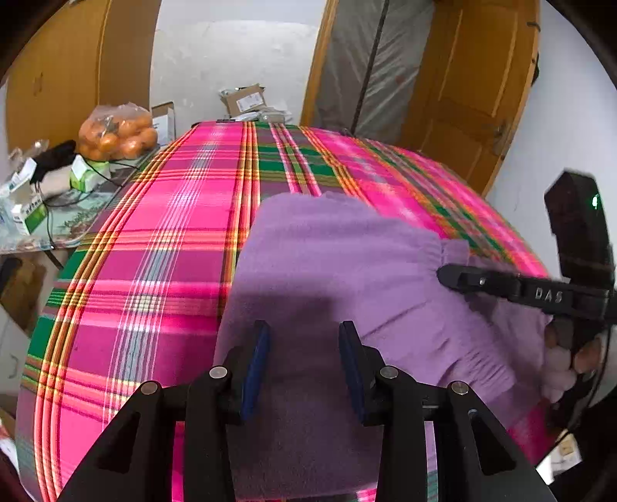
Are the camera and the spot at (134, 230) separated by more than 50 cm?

nope

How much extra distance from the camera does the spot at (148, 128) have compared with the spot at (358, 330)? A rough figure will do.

about 46 cm

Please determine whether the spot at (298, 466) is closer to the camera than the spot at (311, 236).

yep

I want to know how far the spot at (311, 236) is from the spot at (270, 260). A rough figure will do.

about 4 cm

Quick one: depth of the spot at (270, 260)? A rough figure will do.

about 15 cm

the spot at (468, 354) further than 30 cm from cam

nope

